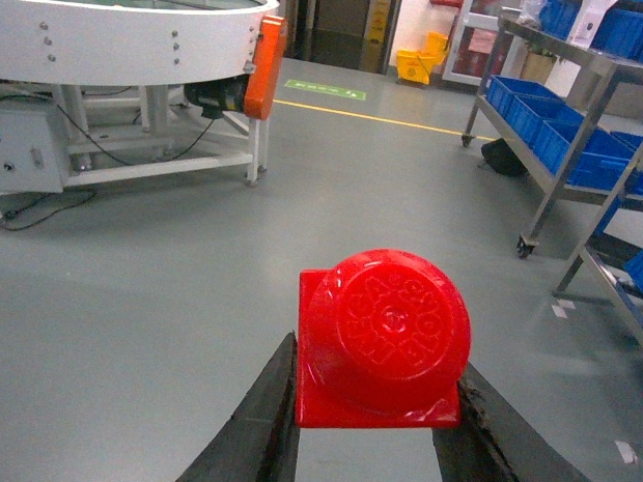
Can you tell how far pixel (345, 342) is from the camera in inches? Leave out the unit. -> 2.6
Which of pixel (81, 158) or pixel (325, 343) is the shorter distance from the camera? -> pixel (325, 343)
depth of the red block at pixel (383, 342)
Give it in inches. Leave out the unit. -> 2.7
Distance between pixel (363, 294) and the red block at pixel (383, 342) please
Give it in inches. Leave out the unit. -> 0.3
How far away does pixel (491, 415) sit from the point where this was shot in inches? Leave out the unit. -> 2.8
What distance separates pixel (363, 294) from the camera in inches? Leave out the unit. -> 2.8
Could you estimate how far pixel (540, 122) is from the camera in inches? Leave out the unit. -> 80.9
